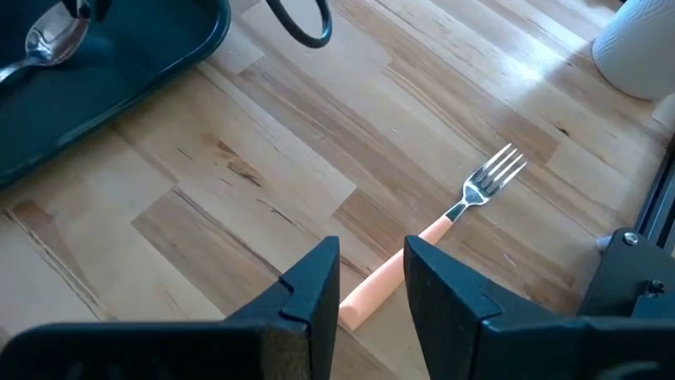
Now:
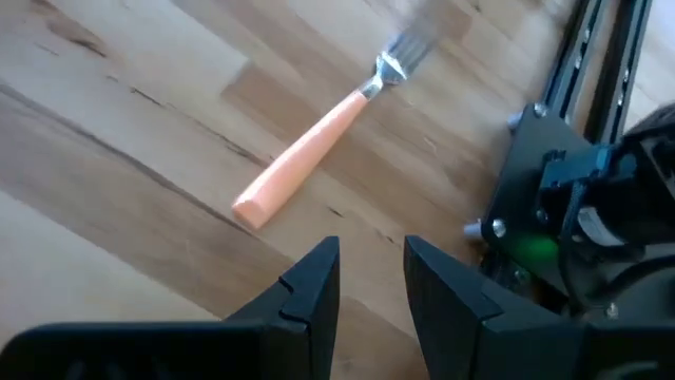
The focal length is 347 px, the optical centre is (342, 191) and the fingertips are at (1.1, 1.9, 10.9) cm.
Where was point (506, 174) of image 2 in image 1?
[591, 298]
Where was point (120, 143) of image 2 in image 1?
[262, 250]
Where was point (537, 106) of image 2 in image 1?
[628, 233]
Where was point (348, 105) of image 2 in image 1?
[436, 227]
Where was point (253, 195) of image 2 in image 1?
[352, 302]
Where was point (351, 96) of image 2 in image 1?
[439, 219]
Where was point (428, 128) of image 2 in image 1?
[510, 246]
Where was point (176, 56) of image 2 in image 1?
[305, 185]
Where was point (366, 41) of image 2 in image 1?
[455, 168]
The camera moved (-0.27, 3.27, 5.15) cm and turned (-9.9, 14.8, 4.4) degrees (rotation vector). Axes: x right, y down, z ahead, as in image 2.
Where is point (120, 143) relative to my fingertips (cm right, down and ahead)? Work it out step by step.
In image 1: (262, 250)
Lens distortion: small
With the camera's turn undone = (262, 250) rotated by (9.9, -14.8, -4.4) degrees = (164, 202)
Parallax in y = 202 - 143 = 59 px
Pixels from centre = 202 - 191 = 11 px
Depth = (focal length × move down - pixels from centre × move ahead) / parallax = (347 × 3.27 - 11 × 5.15) / 59 = (1134.69 - 56.65) / 59 = 1078.04 / 59 = 18.3 cm
Right of the camera = (x - centre x) × depth / focal length = (120 - 342) × 18.3 / 347 = -11.7 cm
Down from the camera = (y - centre y) × depth / focal length = (143 - 191) × 18.3 / 347 = -2.5 cm
From the fingertips = (right, down, depth) - fingertips = (-11.7, -2.5, 18.3) - (1.1, 1.9, 10.9) = (-12.8, -4.4, 7.4) cm
Would closing now pinch that exact spot? no
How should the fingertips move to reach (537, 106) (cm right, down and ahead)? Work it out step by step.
In image 1: (628, 233)
Lens distortion: small
With the camera's turn undone = (628, 233) rotated by (9.9, -14.8, -4.4) degrees = (501, 155)
Parallax in y = 155 - 106 = 49 px
Pixels from centre = 155 - 191 = -36 px
Depth = (focal length × move down - pixels from centre × move ahead) / parallax = (347 × 3.27 - (-36) × 5.15) / 49 = (1134.69 - (-185.4)) / 49 = 1320.09 / 49 = 26.9 cm
Right of the camera = (x - centre x) × depth / focal length = (537 - 342) × 26.9 / 347 = 15.1 cm
Down from the camera = (y - centre y) × depth / focal length = (106 - 191) × 26.9 / 347 = -6.6 cm
From the fingertips = (right, down, depth) - fingertips = (15.1, -6.6, 26.9) - (1.1, 1.9, 10.9) = (14.0, -8.5, 16.0) cm
Would closing now pinch that exact spot? no
